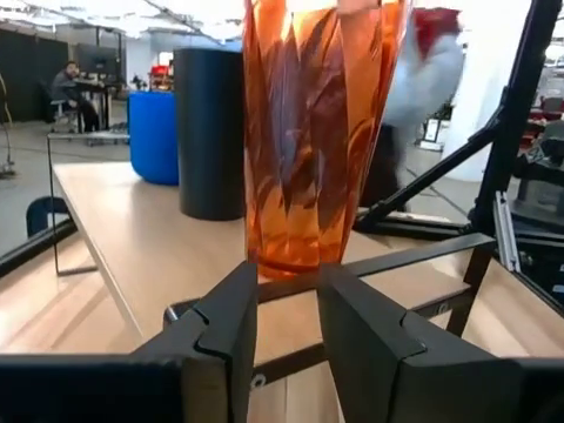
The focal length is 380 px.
[request] Give me the depth of the point at (152,102).
(a) 0.099 metres
(b) 0.700 metres
(c) 0.365 metres
(d) 0.191 metres
[reply] (c) 0.365 metres
[request] Give me the depth of the point at (356,357).
(a) 0.112 metres
(b) 0.160 metres
(c) 0.228 metres
(d) 0.079 metres
[reply] (d) 0.079 metres
[request] Give me the depth of the point at (498,248).
(a) 1.462 metres
(b) 0.685 metres
(c) 6.663 metres
(d) 3.121 metres
[reply] (b) 0.685 metres
[request] Give me the depth of the point at (342,303).
(a) 0.046 metres
(b) 0.283 metres
(c) 0.084 metres
(d) 0.154 metres
[reply] (c) 0.084 metres
[request] Give me the depth of the point at (362,88).
(a) 0.026 metres
(b) 0.185 metres
(c) 0.050 metres
(d) 0.096 metres
[reply] (b) 0.185 metres
[request] Give me the depth of the point at (494,335).
(a) 0.469 metres
(b) 1.788 metres
(c) 0.240 metres
(d) 0.916 metres
[reply] (a) 0.469 metres
[request] how far away is the point at (55,172) from the camera in this shot
(a) 0.221 metres
(b) 0.400 metres
[reply] (b) 0.400 metres
[request] Distance between the point at (494,335) and the point at (362,88) please
(a) 0.736 metres
(b) 0.232 metres
(c) 0.413 metres
[reply] (c) 0.413 metres
